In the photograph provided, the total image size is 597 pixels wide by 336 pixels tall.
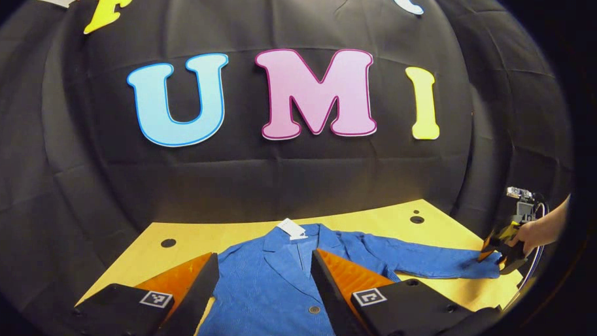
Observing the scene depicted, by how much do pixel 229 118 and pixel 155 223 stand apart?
0.554 metres

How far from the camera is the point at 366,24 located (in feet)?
1.816

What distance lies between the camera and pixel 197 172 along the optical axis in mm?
623

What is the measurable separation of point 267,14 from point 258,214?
2.556ft

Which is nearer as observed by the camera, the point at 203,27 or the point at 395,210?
the point at 203,27

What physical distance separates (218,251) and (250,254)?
115mm

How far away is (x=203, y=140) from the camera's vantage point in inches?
23.19

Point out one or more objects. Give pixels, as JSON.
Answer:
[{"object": "black cloth wall", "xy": [40, 187]}]

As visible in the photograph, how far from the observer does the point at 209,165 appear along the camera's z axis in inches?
24.48

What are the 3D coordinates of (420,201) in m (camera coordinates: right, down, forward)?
(0.555, 0.167, 0.812)

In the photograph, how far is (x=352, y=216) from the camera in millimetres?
756

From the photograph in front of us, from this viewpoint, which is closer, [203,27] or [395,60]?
[203,27]

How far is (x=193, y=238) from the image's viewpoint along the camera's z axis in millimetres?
591

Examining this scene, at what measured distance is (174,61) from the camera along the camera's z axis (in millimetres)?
490

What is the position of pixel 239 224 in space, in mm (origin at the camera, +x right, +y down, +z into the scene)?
(-206, 234, 706)

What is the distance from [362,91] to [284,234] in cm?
57.0

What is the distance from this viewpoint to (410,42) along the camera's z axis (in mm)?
559
